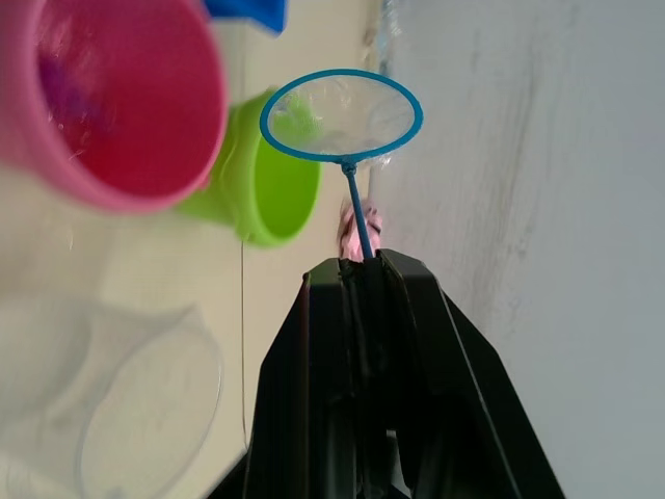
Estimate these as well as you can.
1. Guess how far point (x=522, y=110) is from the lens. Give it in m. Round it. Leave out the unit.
0.65
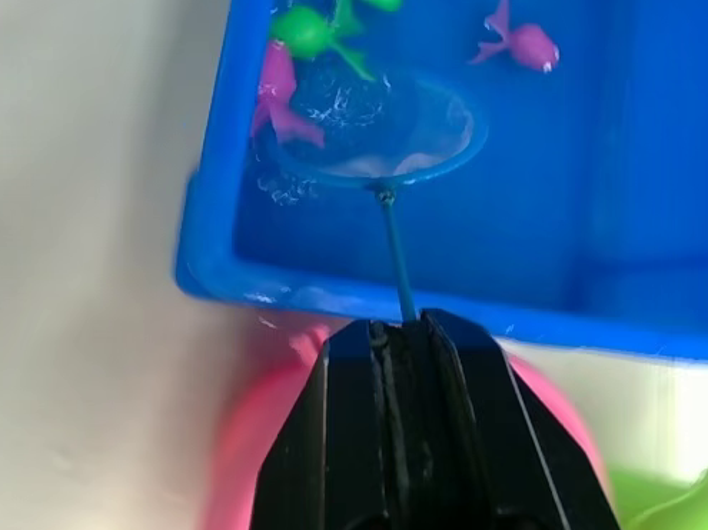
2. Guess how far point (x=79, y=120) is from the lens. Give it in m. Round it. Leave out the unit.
0.21
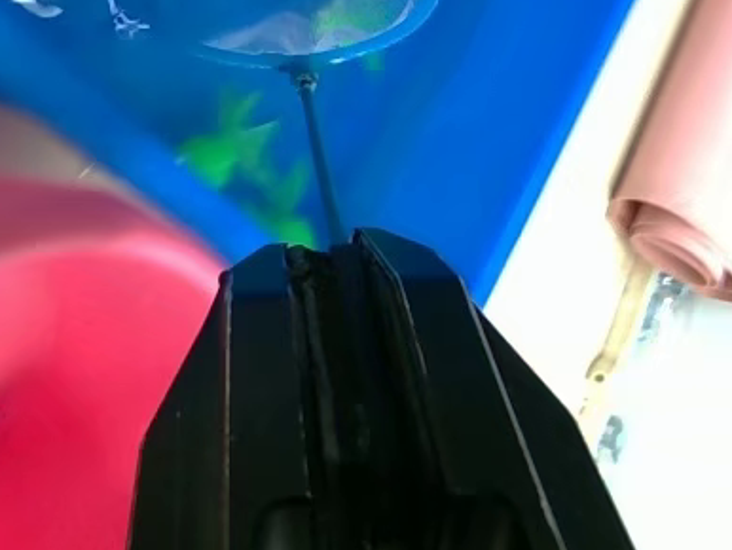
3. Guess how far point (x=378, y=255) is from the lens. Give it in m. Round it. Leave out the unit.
0.08
